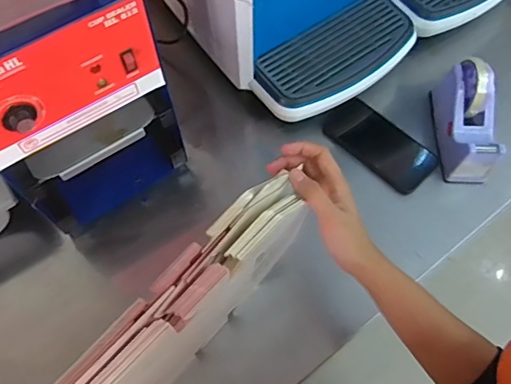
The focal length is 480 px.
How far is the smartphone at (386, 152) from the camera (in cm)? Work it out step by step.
Edges: (334, 110), (423, 180)
True size across the line of sight ~ 17.4 cm
Apparent size = sqrt((423 - 334)**2 + (180 - 110)**2) = 113 px
Distance from the camera = focal length * true size / apparent size = 480 * 17.4 / 113 = 73.9 cm
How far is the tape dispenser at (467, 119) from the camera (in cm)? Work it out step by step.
Edges: (461, 60), (479, 183)
True size across the line of sight ~ 17.9 cm
Apparent size = sqrt((479 - 461)**2 + (183 - 60)**2) = 124 px
Distance from the camera = focal length * true size / apparent size = 480 * 17.9 / 124 = 69.3 cm
